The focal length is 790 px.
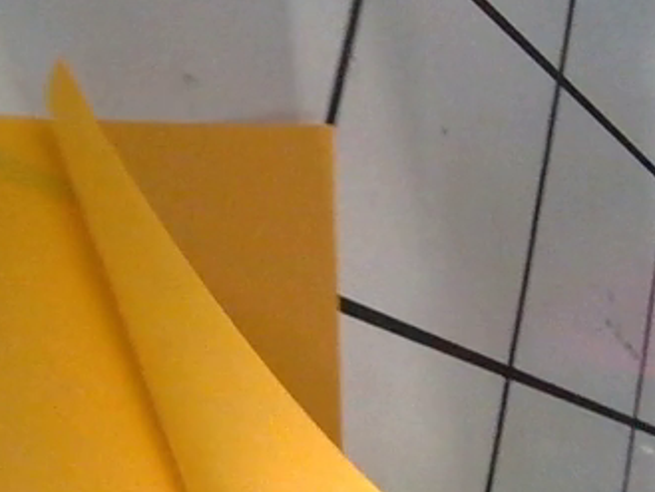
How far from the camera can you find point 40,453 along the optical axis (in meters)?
0.134

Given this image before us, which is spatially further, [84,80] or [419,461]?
[419,461]

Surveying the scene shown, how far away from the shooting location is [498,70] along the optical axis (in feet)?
0.805

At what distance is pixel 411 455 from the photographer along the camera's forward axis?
21.4cm

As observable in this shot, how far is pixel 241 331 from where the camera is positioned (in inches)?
6.64

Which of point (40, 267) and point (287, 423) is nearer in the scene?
point (40, 267)

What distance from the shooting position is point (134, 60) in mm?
149

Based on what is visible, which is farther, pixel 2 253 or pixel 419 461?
pixel 419 461

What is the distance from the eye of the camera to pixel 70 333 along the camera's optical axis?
13.9 cm

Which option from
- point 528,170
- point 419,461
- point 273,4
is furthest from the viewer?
point 528,170

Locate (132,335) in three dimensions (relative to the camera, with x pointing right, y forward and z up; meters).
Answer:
(-0.037, 0.148, -0.017)

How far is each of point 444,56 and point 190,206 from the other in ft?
0.325

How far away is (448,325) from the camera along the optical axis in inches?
8.92

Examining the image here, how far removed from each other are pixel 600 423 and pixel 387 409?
12.7cm

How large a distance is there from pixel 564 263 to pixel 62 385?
0.189 metres

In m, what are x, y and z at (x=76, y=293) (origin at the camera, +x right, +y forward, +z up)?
(-0.046, 0.140, -0.009)

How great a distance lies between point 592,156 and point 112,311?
204 mm

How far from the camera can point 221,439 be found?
0.155 metres

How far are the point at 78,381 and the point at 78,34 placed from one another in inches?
2.48

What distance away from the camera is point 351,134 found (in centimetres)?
19.6

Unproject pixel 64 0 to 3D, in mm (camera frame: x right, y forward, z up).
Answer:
(-47, 138, 44)

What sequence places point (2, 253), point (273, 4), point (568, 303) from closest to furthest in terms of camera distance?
point (2, 253) < point (273, 4) < point (568, 303)

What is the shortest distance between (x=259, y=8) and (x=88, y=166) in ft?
0.187
